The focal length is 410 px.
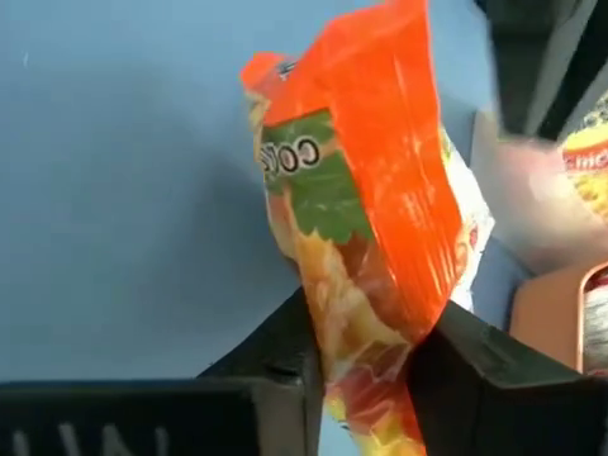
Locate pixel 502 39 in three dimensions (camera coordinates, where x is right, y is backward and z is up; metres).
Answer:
(0.061, -0.122, 0.058)

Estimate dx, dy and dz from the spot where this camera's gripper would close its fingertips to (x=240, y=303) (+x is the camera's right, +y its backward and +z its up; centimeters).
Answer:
(-4.1, -4.6, -1.0)

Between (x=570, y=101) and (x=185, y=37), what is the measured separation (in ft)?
0.482

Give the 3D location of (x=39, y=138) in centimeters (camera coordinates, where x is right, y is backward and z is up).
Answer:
(-8.1, -13.1, 2.7)

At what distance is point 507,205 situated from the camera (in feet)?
0.818

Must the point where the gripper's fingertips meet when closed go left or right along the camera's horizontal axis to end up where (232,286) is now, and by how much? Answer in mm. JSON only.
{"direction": "left", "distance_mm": 44}

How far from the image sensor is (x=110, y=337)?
12.7 cm

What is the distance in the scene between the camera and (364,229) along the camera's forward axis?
0.073 meters

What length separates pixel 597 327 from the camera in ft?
0.774

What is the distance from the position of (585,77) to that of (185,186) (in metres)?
0.137

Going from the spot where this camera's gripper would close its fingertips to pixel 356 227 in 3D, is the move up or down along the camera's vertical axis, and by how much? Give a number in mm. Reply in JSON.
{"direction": "up", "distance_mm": 18}

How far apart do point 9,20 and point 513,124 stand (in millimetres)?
164

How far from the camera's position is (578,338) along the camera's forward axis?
20.4 cm

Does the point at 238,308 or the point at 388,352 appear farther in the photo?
the point at 238,308

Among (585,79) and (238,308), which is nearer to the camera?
(585,79)

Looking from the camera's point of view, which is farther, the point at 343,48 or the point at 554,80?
the point at 554,80

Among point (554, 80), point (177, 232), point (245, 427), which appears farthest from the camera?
point (177, 232)

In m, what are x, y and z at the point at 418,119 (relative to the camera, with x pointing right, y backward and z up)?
(0.020, -0.072, 0.019)

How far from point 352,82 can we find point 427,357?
2.08 inches

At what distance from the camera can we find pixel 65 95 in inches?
5.45

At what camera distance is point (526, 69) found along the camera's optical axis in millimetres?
119

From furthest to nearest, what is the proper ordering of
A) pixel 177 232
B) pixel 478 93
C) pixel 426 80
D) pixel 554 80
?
pixel 478 93 → pixel 177 232 → pixel 554 80 → pixel 426 80

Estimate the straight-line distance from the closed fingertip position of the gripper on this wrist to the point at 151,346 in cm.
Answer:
7.3

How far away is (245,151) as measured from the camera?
175mm

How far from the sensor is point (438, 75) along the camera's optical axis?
29.9cm

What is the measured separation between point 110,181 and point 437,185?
0.362 feet
